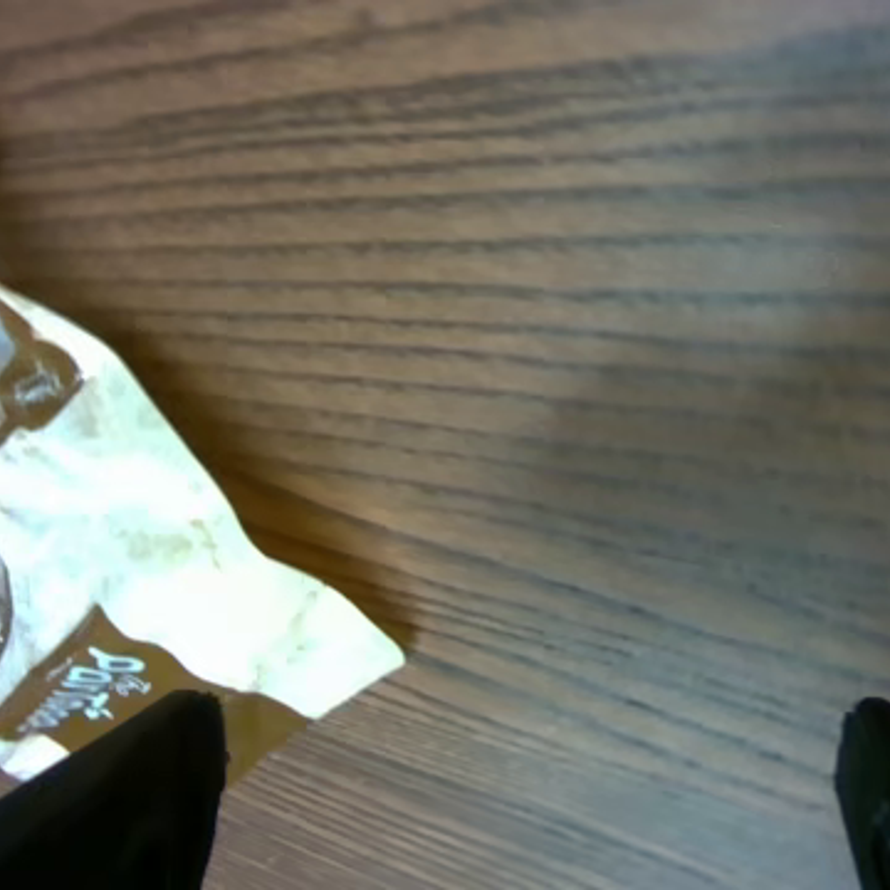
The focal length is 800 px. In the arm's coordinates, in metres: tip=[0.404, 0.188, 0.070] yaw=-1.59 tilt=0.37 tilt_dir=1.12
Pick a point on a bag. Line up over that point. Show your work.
Bag: pixel (1, 535)
Where the gripper would land: (661, 516)
Error right in the picture ≈ -0.164 m
Error up in the picture ≈ -0.019 m
Picture right, in the arm's axes = (cos(yaw), sin(yaw)) = (cos(-1.59), sin(-1.59)) = (-0.019, -1.000)
Picture up, in the arm's axes = (-sin(yaw), cos(yaw)) = (1.000, -0.019)
Move = error right * picture right + error up * picture up = -0.164 * (-0.019, -1.000) + (-0.019) * (1.000, -0.019) = (-0.016, 0.164) m
Target = tip + move = (0.404, 0.188) + (-0.016, 0.164) = (0.388, 0.352) m
Distance to move = sqrt((-0.016)^2 + 0.164^2) = 0.165 m
Lined up before moving (within 0.02 m)? 0.165 >= 0.02, so no
